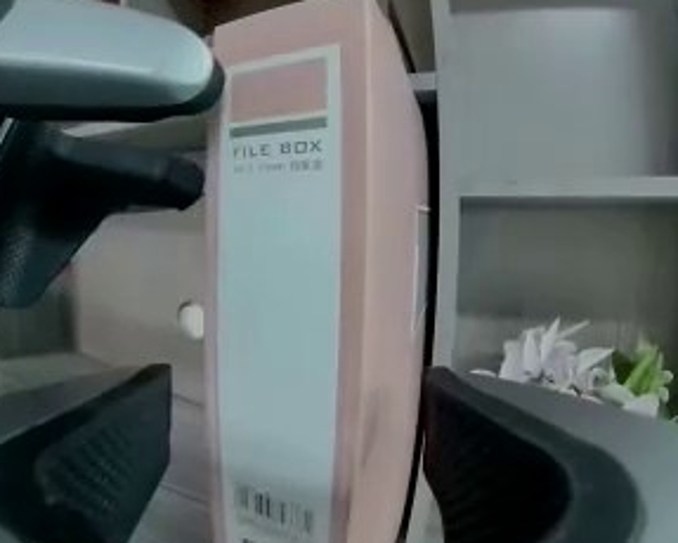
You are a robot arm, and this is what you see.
- Where along the depth axis is pixel column 159, row 168, counting from the camera? Measure in millimeters. Tell me briefly.
- Somewhere near 146 mm.
- Where along the depth axis is the pot at pixel column 598, row 369, counting from the camera? Measure in millimeters. Tell me briefly.
- Somewhere near 217 mm.
- Where along the depth axis is pixel column 230, row 114, counting from the camera? Measure in millimeters. Tell me briefly.
- Somewhere near 102 mm.
- Where along the depth axis is pixel column 213, row 119, counting from the camera? Measure in millimeters. Tell me briefly.
- Somewhere near 104 mm.
- Where along the depth axis is pixel column 308, row 303, counting from the camera? Measure in millimeters. Tell me briefly.
- Somewhere near 102 mm.
- Where along the depth axis is pixel column 244, row 530, counting from the camera? Measure in millimeters. Tell me briefly.
- Somewhere near 123 mm.
- how about pixel column 468, row 336, is it farther than 260 mm from the camera
Write 1 for yes and 0 for no.
- 1
- How much distance separates the camera from pixel column 308, row 478? Measure in millimeters. Answer in a sentence.
- The camera is 110 mm from pixel column 308, row 478.
